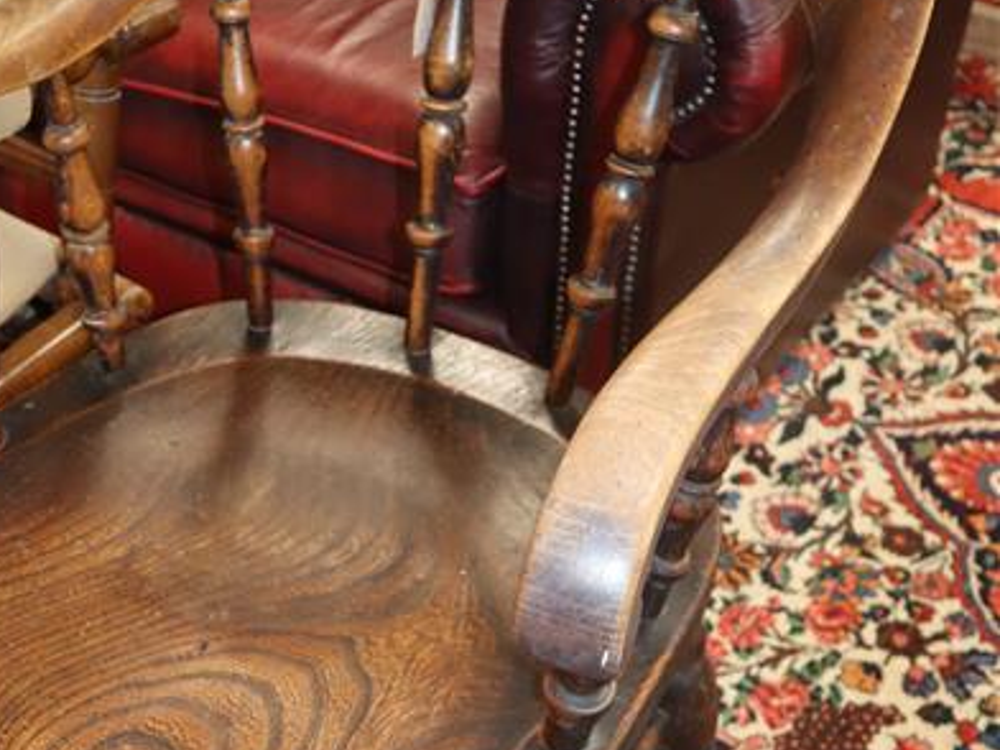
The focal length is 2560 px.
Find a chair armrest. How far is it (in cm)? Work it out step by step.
Pixel: (674, 411)
Edges: (531, 651), (904, 65)
Apparent size = √((904 - 531)² + (651 - 65)²) = 695 px
Actual size ≈ 28.6 cm
Depth = focal length · actual size / apparent size = 2560 · 28.6 / 695 = 105.3 cm
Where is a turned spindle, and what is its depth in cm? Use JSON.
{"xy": [442, 100], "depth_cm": 137.0}
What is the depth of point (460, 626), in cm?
129.9
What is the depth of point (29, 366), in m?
1.46
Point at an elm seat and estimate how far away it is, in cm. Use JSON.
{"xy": [243, 626], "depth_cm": 130.3}
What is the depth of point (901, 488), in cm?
199.9
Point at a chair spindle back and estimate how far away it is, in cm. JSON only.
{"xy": [633, 154], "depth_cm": 129.8}
